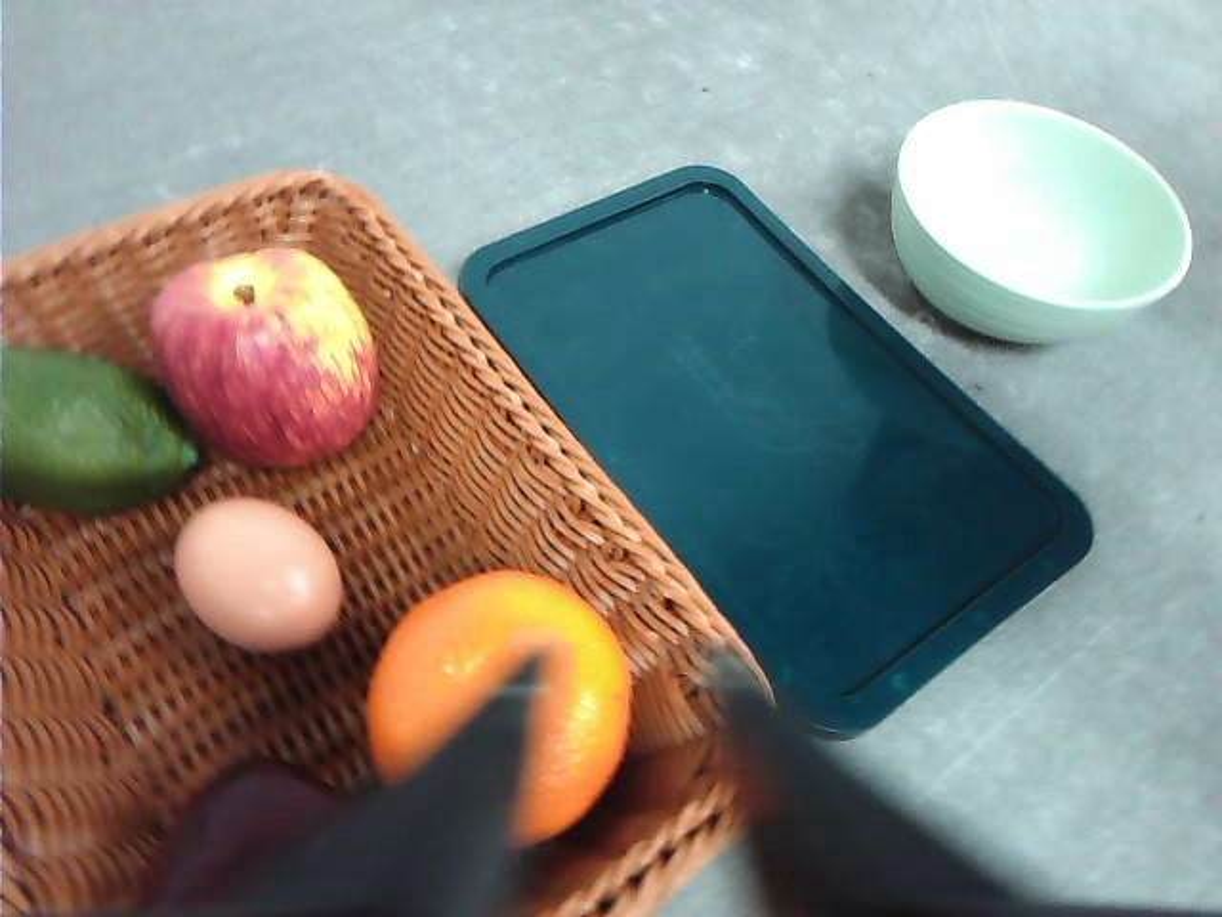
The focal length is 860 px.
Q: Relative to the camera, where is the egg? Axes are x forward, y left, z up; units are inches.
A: (10.6, 4.6, -1.4)
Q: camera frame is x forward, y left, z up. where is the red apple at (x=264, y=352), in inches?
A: (11.1, 4.7, 1.3)
